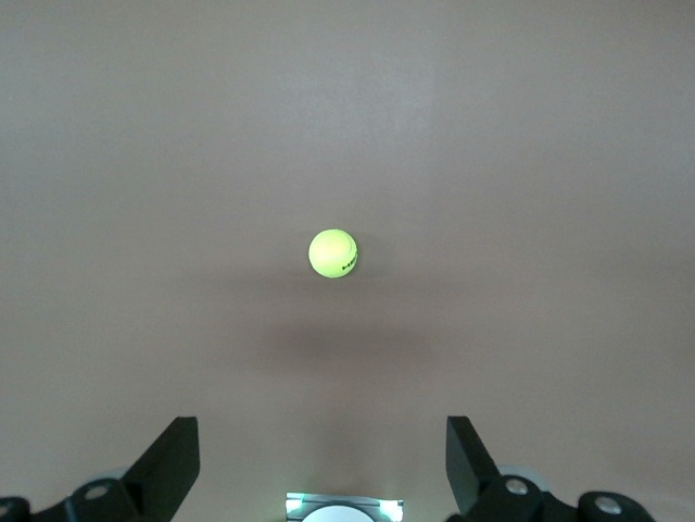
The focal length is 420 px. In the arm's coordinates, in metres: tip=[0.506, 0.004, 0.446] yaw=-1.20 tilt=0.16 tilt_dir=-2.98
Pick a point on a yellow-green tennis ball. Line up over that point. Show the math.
Yellow-green tennis ball: at (333, 247)
Where the gripper would land: (353, 233)
Error right in the picture ≈ -0.024 m
Error up in the picture ≈ -0.009 m
Picture right, in the arm's axes = (cos(yaw), sin(yaw)) = (cos(-1.20), sin(-1.20)) = (0.362, -0.932)
Picture up, in the arm's axes = (-sin(yaw), cos(yaw)) = (0.932, 0.362)
Move = error right × picture right + error up × picture up = -0.024 × (0.362, -0.932) + (-0.009) × (0.932, 0.362) = (-0.017, 0.019) m
Goal = tip + move = (0.506, 0.004) + (-0.017, 0.019) = (0.489, 0.023) m
Distance to move = √((-0.017)² + 0.019²) = 0.025 m
Lined up already (within 0.02 m)? 0.025 ≥ 0.02, so no
